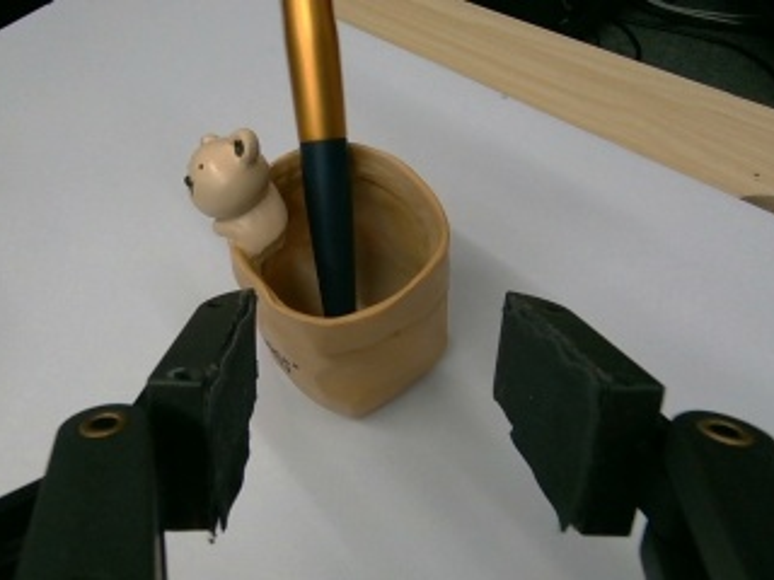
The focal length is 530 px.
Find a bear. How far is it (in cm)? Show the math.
Location: (235, 196)
Edges: (210, 136), (258, 252)
Span in the image = √((258 − 210)² + (252 − 136)²) = 126 px
Real span ≈ 3.9 cm
Distance = focal length × real span / span in the image = 530 × 3.9 / 126 = 16.4 cm
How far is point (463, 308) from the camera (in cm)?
23.2
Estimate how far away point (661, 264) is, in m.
0.23
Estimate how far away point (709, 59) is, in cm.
131.6
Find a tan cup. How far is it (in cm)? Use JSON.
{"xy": [354, 356], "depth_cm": 16.7}
